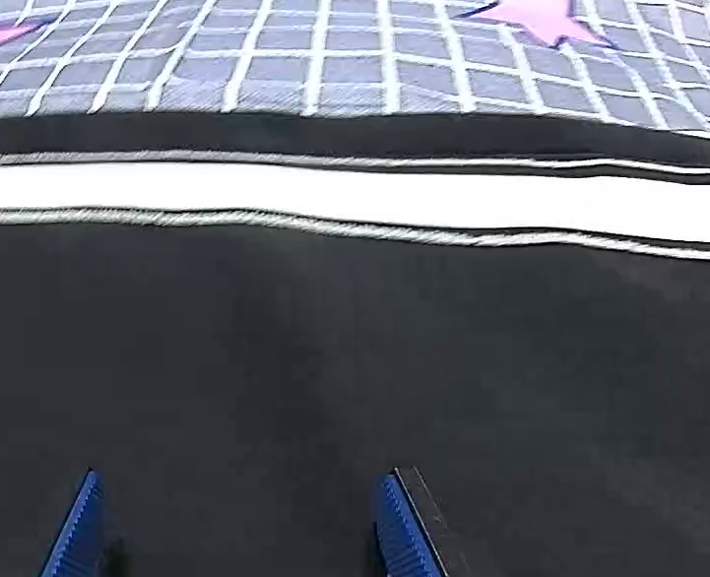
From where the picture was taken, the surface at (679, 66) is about 398 mm away.
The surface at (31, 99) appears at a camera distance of 315 mm.
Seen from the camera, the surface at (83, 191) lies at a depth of 233 mm.
